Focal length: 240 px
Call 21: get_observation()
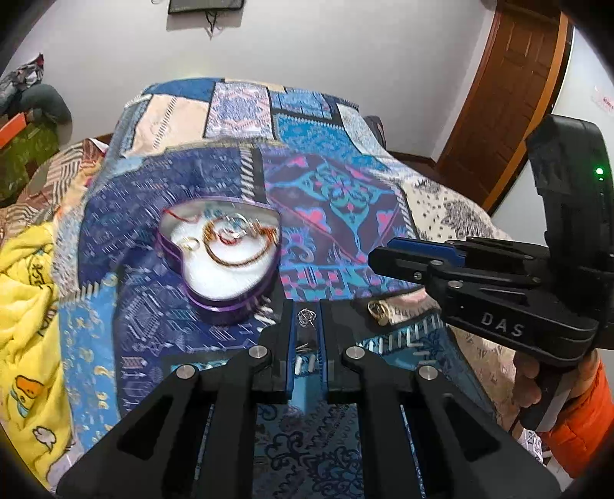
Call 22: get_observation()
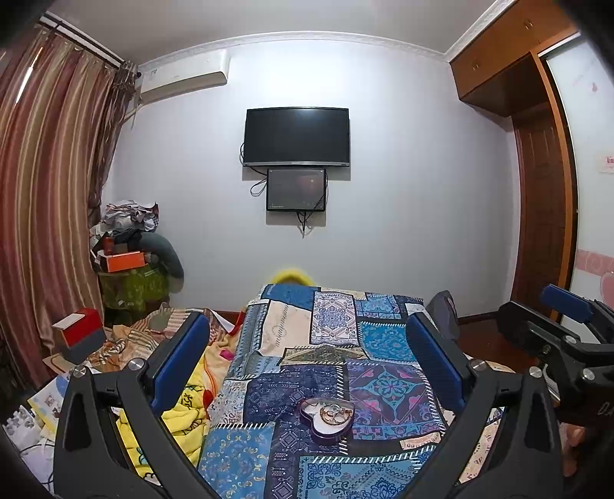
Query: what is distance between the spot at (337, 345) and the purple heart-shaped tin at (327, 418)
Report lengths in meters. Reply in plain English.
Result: Straight line: 0.388 m.
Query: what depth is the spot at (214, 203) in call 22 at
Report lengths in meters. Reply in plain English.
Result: 1.620 m, roughly.
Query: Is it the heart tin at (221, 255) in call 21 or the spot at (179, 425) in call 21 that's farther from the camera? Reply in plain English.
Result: The more distant is the heart tin at (221, 255) in call 21.
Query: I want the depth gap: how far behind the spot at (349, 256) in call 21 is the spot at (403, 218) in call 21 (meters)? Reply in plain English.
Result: 0.056 m, approximately.
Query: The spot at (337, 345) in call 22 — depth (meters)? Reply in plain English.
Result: About 0.721 m.
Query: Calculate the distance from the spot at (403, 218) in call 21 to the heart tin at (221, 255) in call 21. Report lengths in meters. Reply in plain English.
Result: Straight line: 0.233 m.
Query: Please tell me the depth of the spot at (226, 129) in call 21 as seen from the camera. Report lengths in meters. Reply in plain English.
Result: Close to 0.487 m.
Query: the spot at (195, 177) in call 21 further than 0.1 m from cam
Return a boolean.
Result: true
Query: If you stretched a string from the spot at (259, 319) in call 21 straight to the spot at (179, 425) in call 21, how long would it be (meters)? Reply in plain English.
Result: It comes to 0.120 m.
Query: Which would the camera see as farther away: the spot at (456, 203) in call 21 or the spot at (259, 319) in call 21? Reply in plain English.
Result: The spot at (456, 203) in call 21, I'd say.
